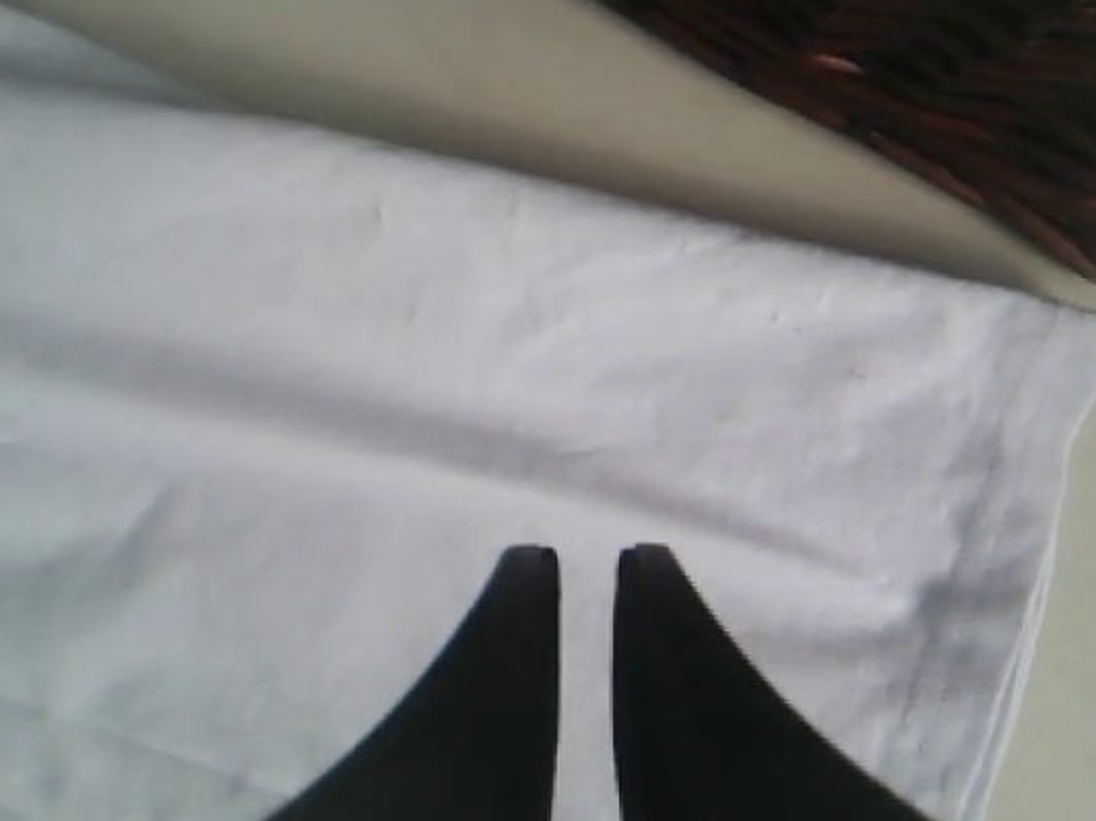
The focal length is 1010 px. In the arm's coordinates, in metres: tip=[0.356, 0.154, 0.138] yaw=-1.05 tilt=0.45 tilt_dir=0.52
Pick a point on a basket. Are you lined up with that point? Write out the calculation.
Basket: at (1033, 46)
Where the gripper would land: (565, 506)
Offset right in the picture ≈ 0.091 m
Offset up in the picture ≈ 0.100 m
Picture right, in the arm's axes = (cos(yaw), sin(yaw)) = (cos(-1.05), sin(-1.05)) = (0.498, -0.867)
Picture up, in the arm's axes = (-sin(yaw), cos(yaw)) = (0.867, 0.498)
Move = offset right × picture right + offset up × picture up = 0.091 × (0.498, -0.867) + 0.100 × (0.867, 0.498) = (0.132, -0.029) m
Goal = tip + move = (0.356, 0.154) + (0.132, -0.029) = (0.488, 0.125) m
Distance to move = √(0.132² + (-0.029)²) = 0.135 m
Lined up (within 0.02 m)? 0.135 ≥ 0.02, so no
